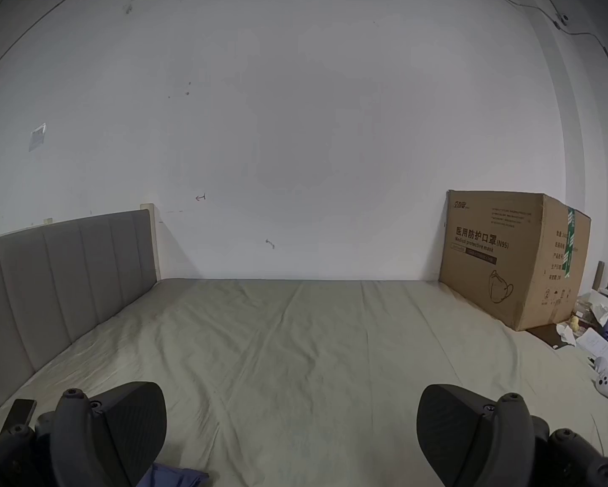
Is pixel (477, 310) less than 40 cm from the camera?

No.

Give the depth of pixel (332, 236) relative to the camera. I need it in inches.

45.1 in.

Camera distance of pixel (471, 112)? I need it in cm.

104.2 cm.

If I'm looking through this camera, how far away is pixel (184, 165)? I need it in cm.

103.1 cm.

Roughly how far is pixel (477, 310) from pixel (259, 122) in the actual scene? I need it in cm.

125.6 cm.

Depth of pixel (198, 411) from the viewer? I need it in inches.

12.9 in.

